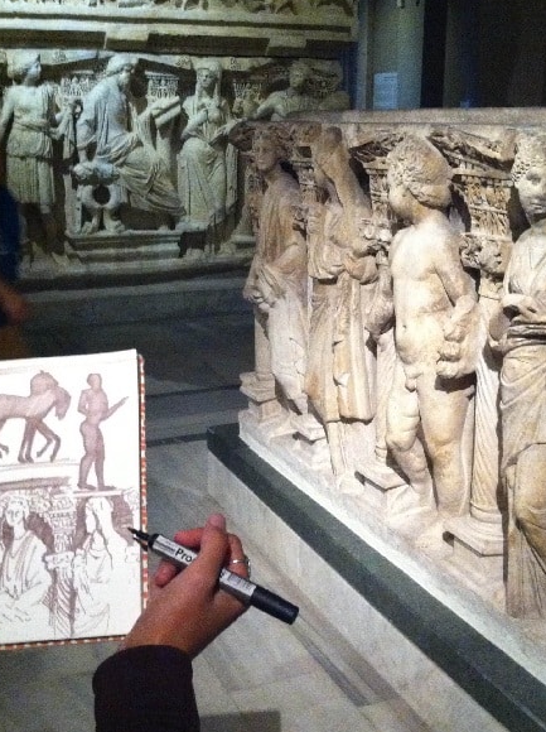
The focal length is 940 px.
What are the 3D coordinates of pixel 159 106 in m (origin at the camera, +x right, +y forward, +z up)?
(-1.15, 9.56, 2.63)

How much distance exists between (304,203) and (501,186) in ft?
4.94

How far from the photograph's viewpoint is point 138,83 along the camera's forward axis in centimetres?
952

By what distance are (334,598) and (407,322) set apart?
121cm

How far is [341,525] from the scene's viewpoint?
13.3ft

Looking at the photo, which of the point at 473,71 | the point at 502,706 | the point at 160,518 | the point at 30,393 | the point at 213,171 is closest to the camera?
the point at 30,393

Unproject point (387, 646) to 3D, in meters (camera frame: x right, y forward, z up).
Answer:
(0.43, 3.49, -1.04)

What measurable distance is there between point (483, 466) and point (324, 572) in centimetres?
99

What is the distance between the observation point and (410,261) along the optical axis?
346 centimetres

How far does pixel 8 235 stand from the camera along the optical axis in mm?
4316

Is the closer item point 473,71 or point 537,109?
point 537,109

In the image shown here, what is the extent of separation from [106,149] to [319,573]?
644 cm

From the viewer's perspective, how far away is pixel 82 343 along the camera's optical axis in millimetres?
8560

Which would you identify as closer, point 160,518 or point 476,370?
point 476,370

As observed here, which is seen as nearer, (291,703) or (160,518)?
(291,703)

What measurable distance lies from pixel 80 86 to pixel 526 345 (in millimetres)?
7472

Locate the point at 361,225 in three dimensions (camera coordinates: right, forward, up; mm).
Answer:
(372, 3954, 592)

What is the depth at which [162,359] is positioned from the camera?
798cm

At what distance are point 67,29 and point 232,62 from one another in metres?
1.71

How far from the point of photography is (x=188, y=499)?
525 centimetres

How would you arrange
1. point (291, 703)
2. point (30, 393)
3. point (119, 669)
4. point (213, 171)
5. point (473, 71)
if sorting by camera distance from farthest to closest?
point (473, 71), point (213, 171), point (291, 703), point (30, 393), point (119, 669)

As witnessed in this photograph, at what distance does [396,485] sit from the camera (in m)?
3.86

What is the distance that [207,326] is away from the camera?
361 inches
